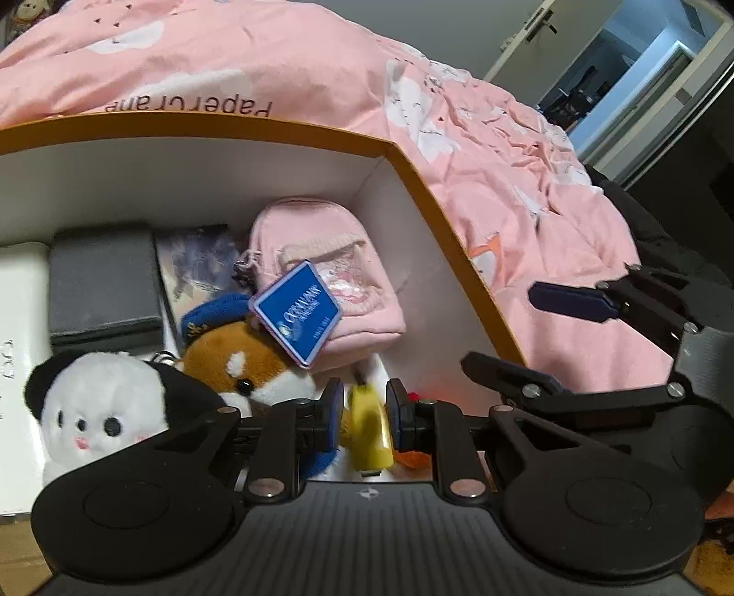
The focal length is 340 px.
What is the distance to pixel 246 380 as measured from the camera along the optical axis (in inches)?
5.45

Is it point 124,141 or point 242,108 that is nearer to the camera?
point 124,141

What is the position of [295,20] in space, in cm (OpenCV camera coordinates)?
(-9.0, -35.8, 30.9)

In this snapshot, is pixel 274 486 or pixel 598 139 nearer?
pixel 274 486

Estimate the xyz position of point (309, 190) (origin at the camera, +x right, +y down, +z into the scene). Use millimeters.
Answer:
(-42, -83, 233)

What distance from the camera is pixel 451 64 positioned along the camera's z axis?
1.514 m

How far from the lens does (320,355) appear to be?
0.186 meters

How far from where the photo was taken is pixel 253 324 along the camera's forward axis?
0.148 meters

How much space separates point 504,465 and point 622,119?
3475mm

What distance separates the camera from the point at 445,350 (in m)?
0.219

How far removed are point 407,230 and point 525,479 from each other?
193 mm

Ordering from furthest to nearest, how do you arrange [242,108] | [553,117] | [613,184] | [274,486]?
1. [553,117]
2. [613,184]
3. [242,108]
4. [274,486]

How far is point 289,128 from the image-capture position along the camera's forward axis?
17.4 centimetres

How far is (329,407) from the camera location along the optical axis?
11.3 centimetres

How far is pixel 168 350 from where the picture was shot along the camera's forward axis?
0.179 metres

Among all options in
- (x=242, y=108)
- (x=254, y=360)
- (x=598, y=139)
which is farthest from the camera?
(x=598, y=139)

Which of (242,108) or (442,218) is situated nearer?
(442,218)

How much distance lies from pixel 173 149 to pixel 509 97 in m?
1.091

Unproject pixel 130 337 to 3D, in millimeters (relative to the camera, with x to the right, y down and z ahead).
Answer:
(-130, 17, 154)

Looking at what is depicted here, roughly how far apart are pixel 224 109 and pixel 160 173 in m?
0.168

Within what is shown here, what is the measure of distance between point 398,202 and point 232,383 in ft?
0.534

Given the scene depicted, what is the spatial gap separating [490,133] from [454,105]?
9.8cm

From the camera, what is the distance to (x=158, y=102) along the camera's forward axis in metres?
0.234
